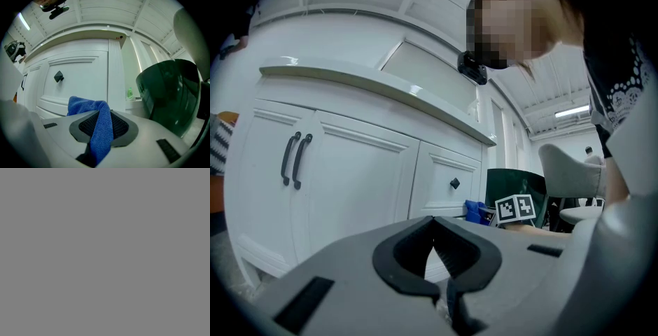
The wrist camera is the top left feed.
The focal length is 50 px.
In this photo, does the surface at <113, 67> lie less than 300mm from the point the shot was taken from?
Yep
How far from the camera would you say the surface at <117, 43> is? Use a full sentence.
Seen from the camera, the surface at <117, 43> lies at a depth of 176mm.
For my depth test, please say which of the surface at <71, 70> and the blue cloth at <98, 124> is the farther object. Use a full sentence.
Depth comparison of the surface at <71, 70> and the blue cloth at <98, 124>: the farther is the surface at <71, 70>.
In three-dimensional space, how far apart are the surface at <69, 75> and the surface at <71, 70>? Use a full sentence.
The actual distance between the surface at <69, 75> and the surface at <71, 70> is close to 20mm.
